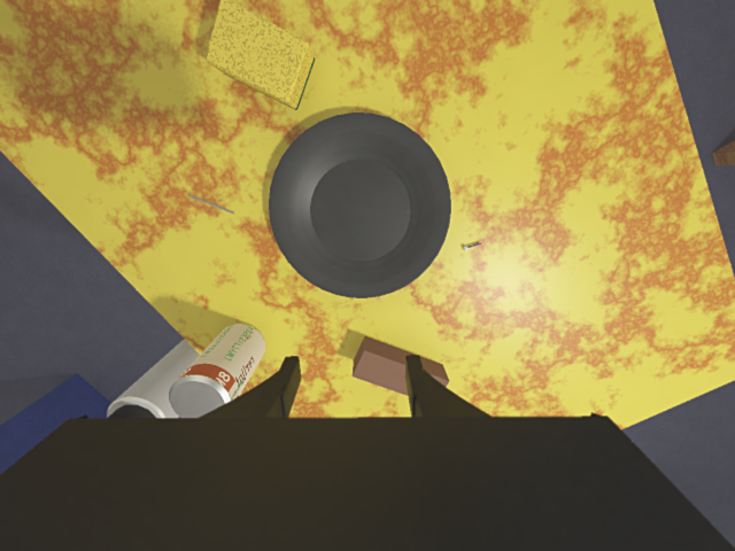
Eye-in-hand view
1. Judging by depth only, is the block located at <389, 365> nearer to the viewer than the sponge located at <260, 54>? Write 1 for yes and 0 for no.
0
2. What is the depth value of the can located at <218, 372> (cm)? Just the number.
32.3
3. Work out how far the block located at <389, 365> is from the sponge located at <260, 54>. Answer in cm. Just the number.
37.4
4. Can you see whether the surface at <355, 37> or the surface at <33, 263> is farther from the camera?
surface at <33, 263>
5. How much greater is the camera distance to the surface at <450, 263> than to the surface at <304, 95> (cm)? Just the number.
6.1
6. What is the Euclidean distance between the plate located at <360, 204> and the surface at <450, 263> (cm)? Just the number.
14.1
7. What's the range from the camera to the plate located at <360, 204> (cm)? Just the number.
36.5
